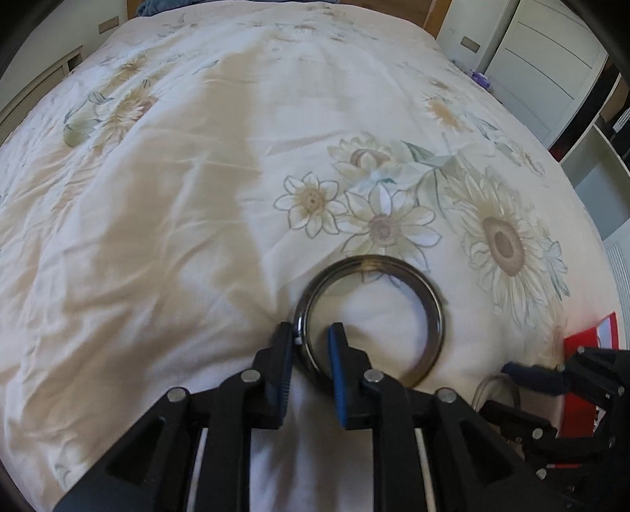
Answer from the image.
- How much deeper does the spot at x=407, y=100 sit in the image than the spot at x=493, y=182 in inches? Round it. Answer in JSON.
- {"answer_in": 2}
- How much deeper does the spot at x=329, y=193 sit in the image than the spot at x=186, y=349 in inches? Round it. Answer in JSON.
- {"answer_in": 2}
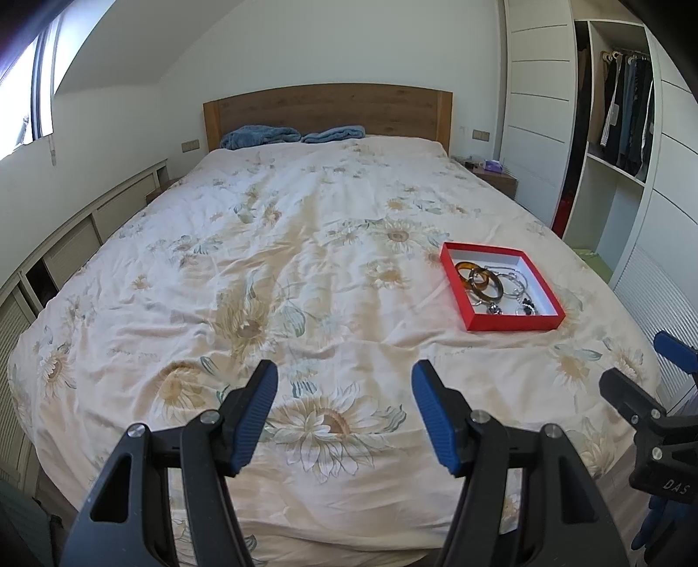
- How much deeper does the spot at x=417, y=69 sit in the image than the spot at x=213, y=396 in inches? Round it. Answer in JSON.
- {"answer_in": 45}
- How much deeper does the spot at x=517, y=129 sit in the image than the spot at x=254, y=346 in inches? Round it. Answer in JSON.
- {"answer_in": 42}
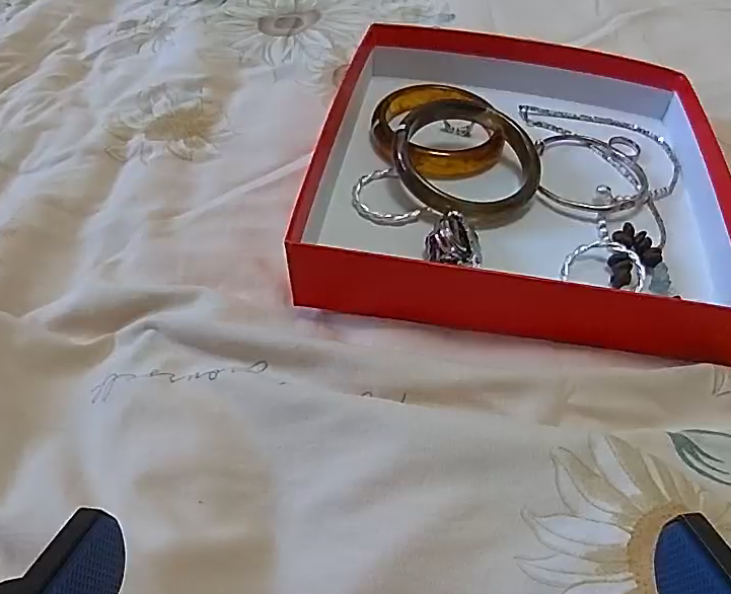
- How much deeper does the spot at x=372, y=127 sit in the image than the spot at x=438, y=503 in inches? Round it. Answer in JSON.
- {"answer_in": 6}
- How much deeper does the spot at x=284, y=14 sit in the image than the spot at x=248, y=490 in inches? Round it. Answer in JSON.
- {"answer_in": 11}
